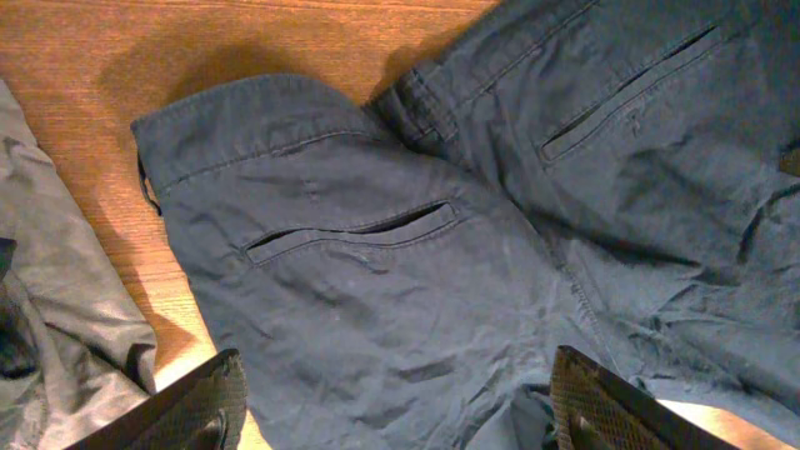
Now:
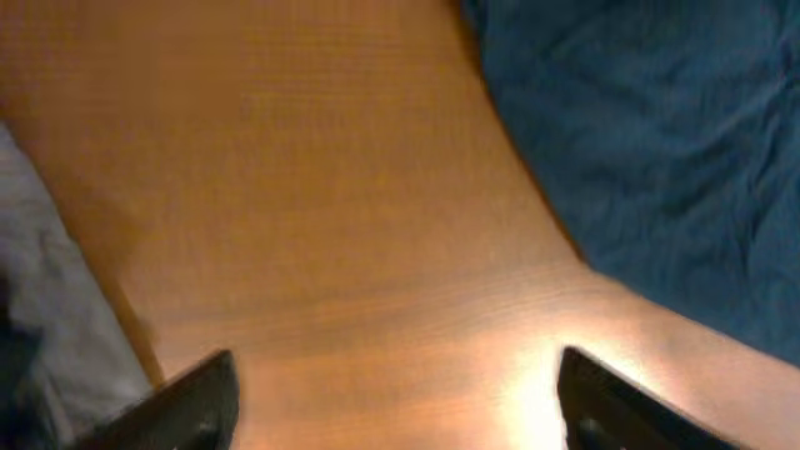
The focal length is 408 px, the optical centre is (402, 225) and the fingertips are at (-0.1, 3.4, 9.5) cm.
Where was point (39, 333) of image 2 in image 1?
[10, 240]
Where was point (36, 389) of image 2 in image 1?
[15, 299]
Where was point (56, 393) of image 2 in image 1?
[35, 308]
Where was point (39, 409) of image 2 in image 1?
[18, 324]
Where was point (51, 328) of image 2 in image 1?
[26, 240]
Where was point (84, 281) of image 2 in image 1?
[57, 192]
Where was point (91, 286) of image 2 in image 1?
[68, 201]
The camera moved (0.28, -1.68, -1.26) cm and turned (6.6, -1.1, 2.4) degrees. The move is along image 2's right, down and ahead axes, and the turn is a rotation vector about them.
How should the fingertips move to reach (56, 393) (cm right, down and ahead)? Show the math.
In image 1: (35, 308)
Lens distortion: small
Without the rotation = (35, 308) rotated by (-6.6, 1.1, -2.4) degrees = (42, 372)
Disparity in y = 372 - 393 = -21 px
Pixels from centre = 372 - 225 = 147 px
Depth = (focal length × move down - pixels from centre × move ahead) / disparity = (408 × (-1.68) - 147 × (-1.26)) / (-21) = (-685.44 - (-185.22)) / (-21) = -500.22 / (-21) = 23.8 cm
Right of the camera ≈ -20.5 cm
Down from the camera ≈ 9.9 cm
Offset = (right, down, depth) - fingertips = (-20.5, 9.9, 23.8) - (-0.1, 3.4, 9.5) = (-20.4, 6.5, 14.3) cm
Would closing now pinch that exact spot? no
